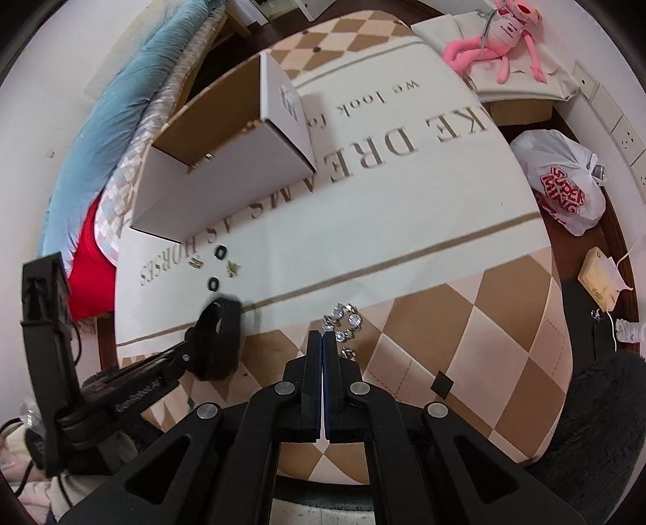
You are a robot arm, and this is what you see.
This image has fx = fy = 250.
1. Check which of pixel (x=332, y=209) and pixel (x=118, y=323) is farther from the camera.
pixel (x=118, y=323)
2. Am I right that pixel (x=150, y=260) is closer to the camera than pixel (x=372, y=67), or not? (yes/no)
No
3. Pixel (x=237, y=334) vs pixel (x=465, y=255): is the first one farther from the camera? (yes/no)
Yes
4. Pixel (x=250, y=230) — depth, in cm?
21.4
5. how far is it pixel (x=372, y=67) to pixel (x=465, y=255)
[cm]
21.6
